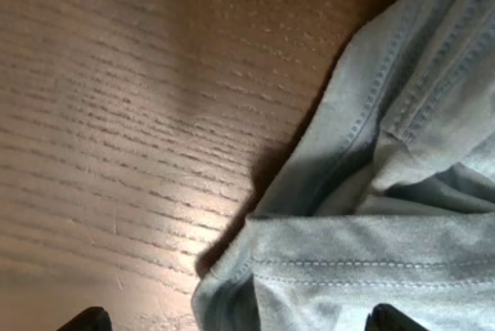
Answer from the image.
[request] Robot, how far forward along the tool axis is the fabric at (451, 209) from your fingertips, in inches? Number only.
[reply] 1.9
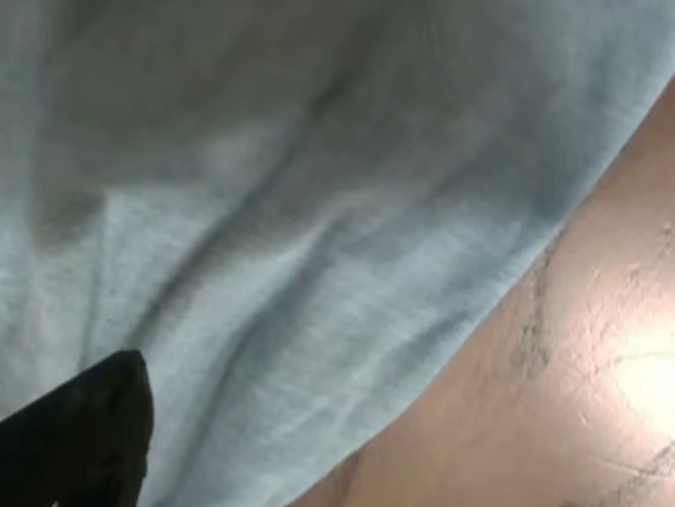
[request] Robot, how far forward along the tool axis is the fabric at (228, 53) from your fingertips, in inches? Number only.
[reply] 2.1
